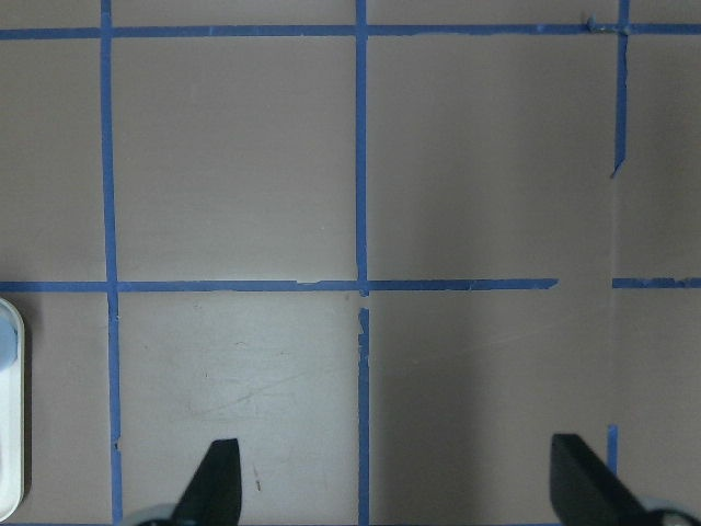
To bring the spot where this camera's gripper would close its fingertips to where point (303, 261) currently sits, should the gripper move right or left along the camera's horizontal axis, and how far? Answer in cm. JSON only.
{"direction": "left", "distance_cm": 6.0}

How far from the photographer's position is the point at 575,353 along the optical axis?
19.23 inches

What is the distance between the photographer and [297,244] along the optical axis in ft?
1.591

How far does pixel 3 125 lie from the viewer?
0.481 meters

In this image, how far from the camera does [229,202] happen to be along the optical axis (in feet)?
1.586

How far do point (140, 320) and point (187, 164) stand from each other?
0.512 ft

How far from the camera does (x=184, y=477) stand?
496mm

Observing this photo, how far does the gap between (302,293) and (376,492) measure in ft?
0.682

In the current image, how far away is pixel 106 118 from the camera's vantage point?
48.1 centimetres

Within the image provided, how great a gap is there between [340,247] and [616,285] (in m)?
0.266

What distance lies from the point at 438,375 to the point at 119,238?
33.3 centimetres

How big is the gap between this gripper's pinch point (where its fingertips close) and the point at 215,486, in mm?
60

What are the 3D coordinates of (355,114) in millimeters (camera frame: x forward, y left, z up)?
(479, -2, 142)

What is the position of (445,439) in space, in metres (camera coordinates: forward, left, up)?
(0.493, -0.089, -0.170)

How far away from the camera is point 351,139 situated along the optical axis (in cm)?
48.0

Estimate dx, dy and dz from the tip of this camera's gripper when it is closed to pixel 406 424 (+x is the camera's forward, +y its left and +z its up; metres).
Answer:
(0.332, -0.039, -0.097)

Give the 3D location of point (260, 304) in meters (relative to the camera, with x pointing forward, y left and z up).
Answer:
(0.488, 0.090, -0.038)

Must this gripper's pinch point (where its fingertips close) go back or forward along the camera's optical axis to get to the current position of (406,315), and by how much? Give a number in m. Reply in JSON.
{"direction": "forward", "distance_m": 0.327}

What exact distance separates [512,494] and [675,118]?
1.286 feet

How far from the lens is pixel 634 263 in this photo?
0.484 metres

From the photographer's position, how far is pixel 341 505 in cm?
49.7

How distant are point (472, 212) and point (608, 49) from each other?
0.197 metres
